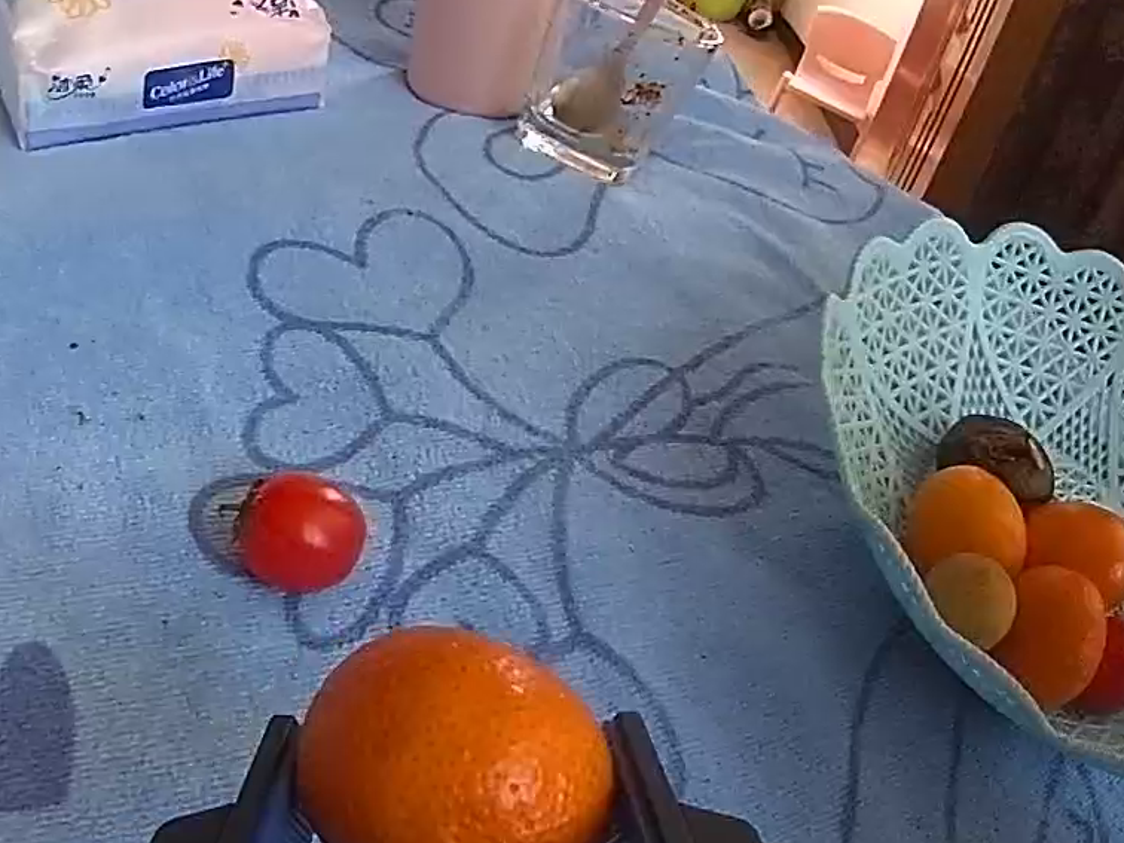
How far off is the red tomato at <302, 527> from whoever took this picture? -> Around 19.2 cm
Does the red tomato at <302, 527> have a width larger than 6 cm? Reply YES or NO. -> NO
